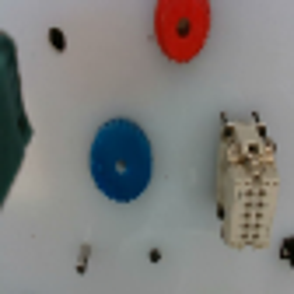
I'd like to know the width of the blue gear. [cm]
6

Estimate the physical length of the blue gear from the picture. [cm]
9

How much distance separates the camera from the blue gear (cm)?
30

